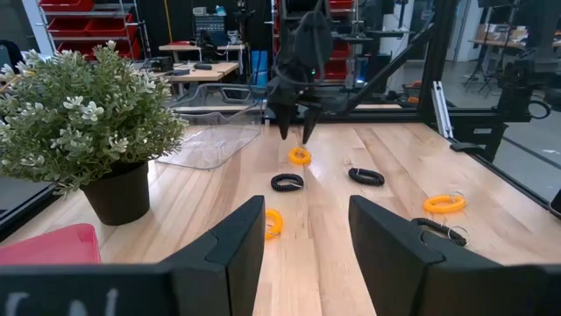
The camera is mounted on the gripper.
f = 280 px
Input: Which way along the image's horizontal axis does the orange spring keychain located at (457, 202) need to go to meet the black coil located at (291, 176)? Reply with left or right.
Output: Left.
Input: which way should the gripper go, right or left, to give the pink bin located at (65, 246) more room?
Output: Right.
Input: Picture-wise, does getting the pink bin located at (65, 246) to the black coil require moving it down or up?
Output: Up.
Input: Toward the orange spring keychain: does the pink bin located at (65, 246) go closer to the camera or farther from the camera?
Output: Farther.
